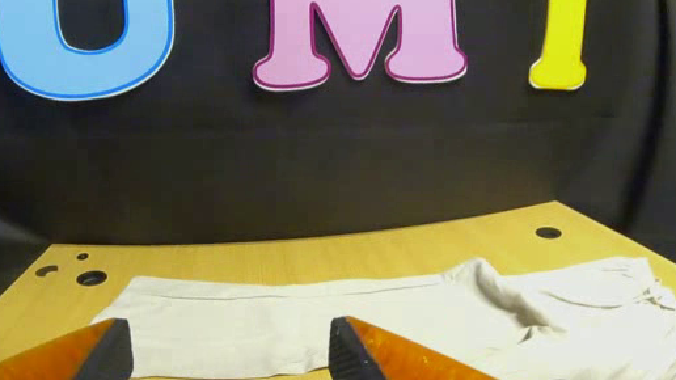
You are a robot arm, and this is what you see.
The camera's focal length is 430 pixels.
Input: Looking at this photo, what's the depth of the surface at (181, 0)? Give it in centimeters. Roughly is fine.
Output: The range from the camera to the surface at (181, 0) is 49 centimeters.
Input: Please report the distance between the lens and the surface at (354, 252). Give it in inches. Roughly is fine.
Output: Seen from the camera, the surface at (354, 252) lies at a depth of 29 inches.
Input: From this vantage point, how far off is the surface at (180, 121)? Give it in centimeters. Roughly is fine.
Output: The distance from the camera to the surface at (180, 121) is 58 centimeters.
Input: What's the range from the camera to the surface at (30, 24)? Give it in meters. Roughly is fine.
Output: Relative to the camera, the surface at (30, 24) sits at a depth of 0.43 meters.
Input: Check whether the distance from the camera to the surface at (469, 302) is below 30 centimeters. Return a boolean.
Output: false
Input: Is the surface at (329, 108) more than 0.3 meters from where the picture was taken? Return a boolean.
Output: true
